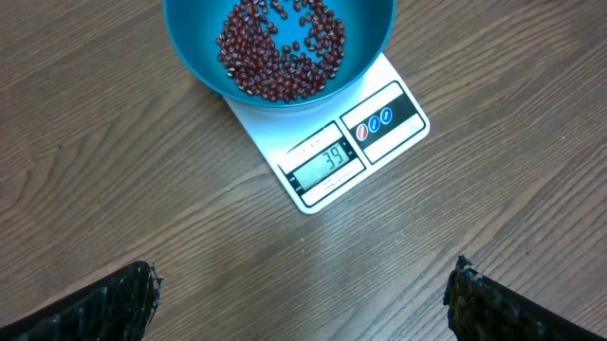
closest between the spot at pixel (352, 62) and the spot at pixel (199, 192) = The spot at pixel (352, 62).
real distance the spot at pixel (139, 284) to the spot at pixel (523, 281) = 340 millimeters.
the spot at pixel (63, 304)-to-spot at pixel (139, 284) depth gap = 22 millimeters.
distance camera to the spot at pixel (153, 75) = 317 millimeters.
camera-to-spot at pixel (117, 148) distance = 307 millimeters.
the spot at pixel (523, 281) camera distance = 295 millimeters.
